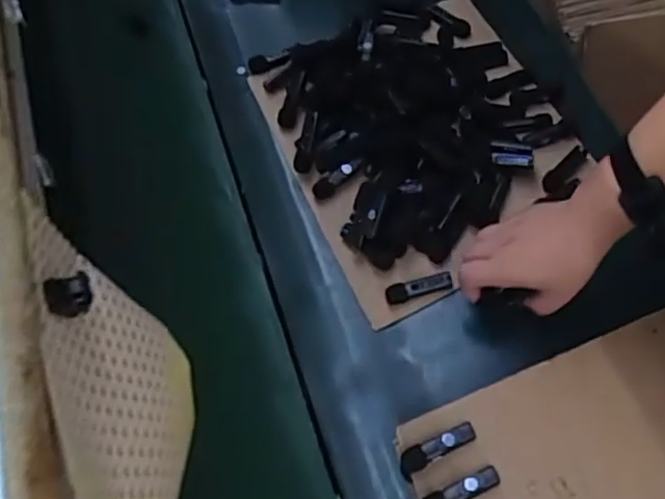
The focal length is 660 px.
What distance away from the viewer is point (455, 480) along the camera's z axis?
54.2 cm

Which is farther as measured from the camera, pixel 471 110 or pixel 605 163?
pixel 471 110

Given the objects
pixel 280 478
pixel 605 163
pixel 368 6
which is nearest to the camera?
pixel 605 163

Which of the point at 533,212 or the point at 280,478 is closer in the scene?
the point at 533,212

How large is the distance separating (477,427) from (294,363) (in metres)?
0.19

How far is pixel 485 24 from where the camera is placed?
0.79 metres

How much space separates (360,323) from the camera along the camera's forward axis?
25.47 inches

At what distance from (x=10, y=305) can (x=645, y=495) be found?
1.632 feet

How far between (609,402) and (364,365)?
0.22m

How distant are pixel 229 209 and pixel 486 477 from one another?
388 mm

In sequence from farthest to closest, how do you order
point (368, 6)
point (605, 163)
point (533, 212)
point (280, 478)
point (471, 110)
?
point (368, 6) → point (471, 110) → point (280, 478) → point (533, 212) → point (605, 163)

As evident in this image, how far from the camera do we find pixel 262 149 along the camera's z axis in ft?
2.46

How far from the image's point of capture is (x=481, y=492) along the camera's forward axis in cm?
53.4

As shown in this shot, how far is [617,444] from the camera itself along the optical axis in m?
0.54

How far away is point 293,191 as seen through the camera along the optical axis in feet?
2.36

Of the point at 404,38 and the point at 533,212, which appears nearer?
the point at 533,212

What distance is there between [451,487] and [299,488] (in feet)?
0.44

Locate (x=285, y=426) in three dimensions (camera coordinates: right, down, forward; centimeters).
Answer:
(-3.5, 15.3, 61.8)

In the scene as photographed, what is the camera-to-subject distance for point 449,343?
24.94 inches

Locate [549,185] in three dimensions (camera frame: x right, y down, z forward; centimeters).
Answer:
(22.9, -6.7, 66.2)

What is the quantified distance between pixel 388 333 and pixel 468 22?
403mm

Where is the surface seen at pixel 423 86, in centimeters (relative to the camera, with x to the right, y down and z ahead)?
(10.1, -17.9, 70.8)

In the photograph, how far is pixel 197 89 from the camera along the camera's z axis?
82.3 centimetres
